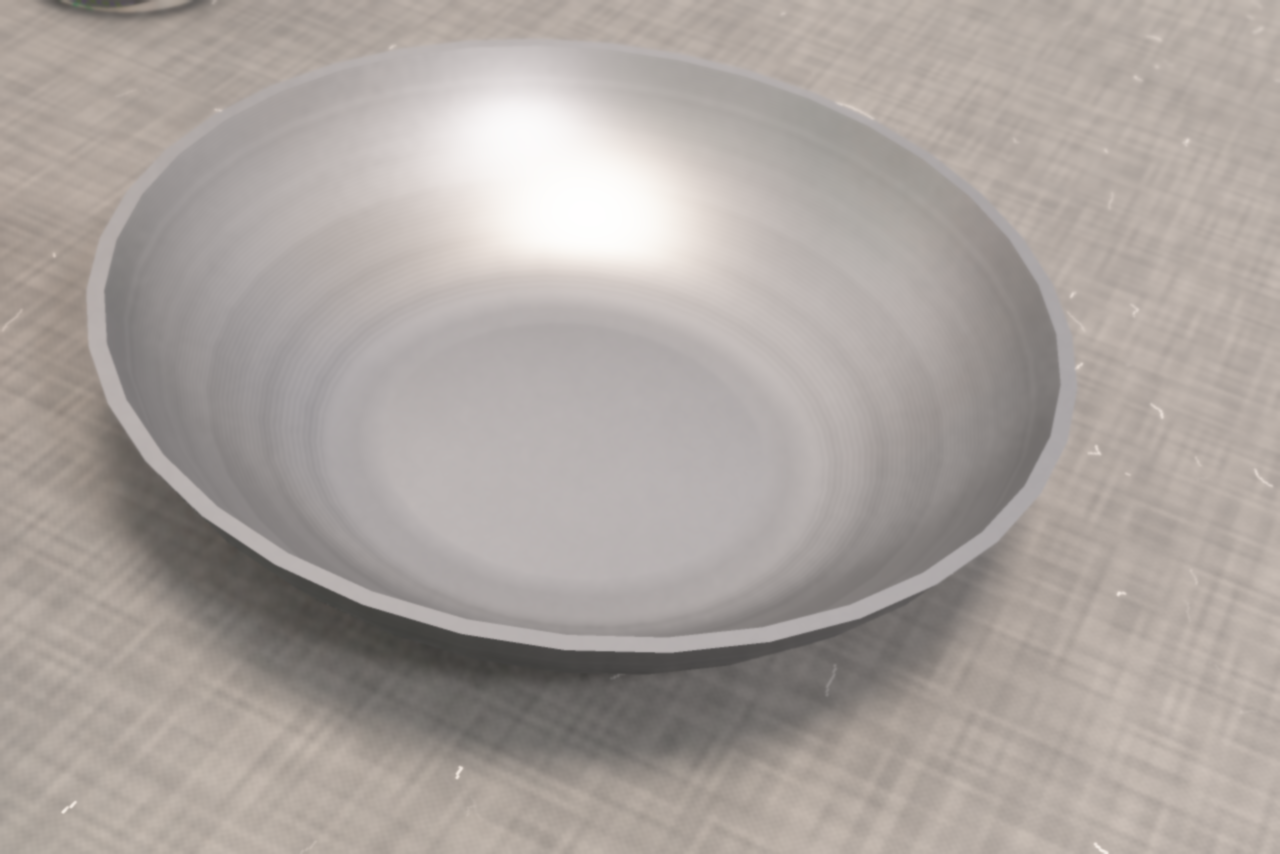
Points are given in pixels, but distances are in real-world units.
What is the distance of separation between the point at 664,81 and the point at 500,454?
0.10 meters

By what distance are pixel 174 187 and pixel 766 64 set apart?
7.42 inches

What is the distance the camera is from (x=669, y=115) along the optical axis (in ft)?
1.36

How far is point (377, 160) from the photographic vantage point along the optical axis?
40.1cm

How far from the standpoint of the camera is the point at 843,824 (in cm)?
31.3

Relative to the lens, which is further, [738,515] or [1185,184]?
[1185,184]

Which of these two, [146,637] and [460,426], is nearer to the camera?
[146,637]

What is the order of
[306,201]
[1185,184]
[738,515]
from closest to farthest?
[738,515], [306,201], [1185,184]

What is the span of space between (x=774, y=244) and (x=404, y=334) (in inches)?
3.20

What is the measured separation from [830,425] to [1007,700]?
0.07 metres

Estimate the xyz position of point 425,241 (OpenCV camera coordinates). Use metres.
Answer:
(-0.045, -0.039, 0.402)

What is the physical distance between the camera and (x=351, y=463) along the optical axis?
36.0cm

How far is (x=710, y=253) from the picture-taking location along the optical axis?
0.41 m

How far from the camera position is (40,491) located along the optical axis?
352 millimetres

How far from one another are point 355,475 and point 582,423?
47 millimetres

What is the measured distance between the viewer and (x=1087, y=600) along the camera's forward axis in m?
0.36

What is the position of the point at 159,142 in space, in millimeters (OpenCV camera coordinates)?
(-111, -66, 441)

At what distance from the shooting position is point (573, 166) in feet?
1.36

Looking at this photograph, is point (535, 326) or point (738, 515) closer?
point (738, 515)

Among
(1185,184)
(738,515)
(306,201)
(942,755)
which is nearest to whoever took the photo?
(942,755)

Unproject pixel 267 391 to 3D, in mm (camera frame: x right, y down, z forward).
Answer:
(-71, -7, 363)

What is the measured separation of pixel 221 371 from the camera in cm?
35.6

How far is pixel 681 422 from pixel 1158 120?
0.626 feet
